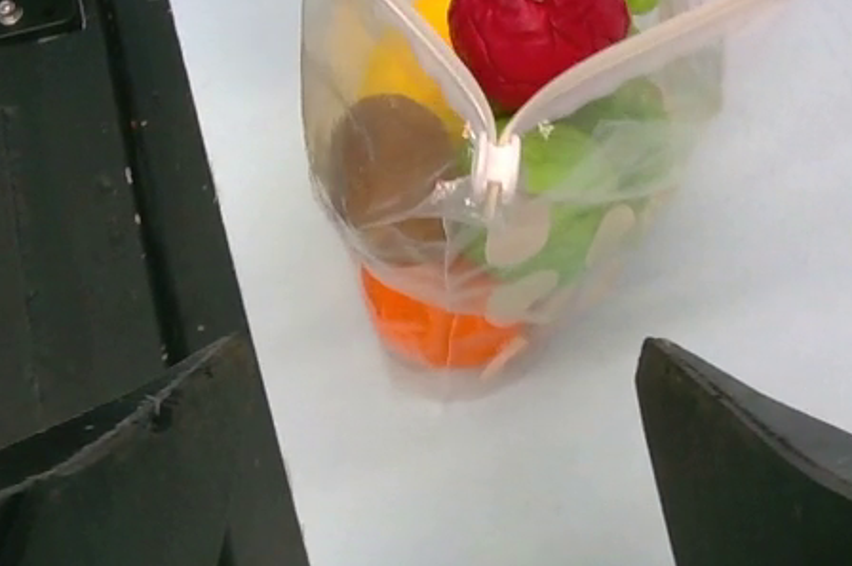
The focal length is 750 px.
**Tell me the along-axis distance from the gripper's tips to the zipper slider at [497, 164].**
around 63 mm

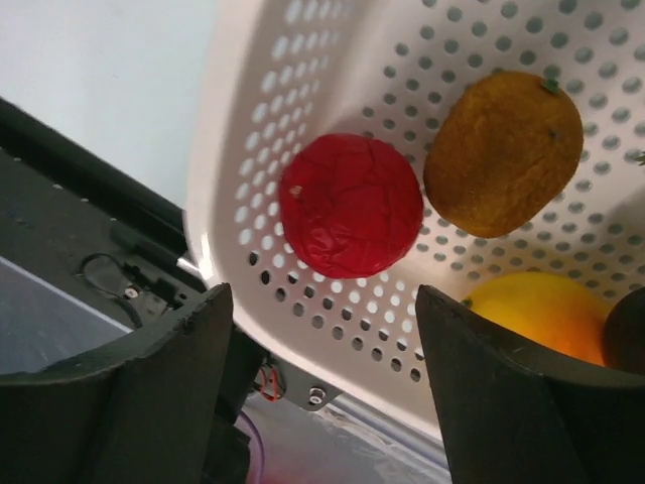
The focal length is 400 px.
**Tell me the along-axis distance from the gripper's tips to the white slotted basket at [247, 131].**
around 37 mm

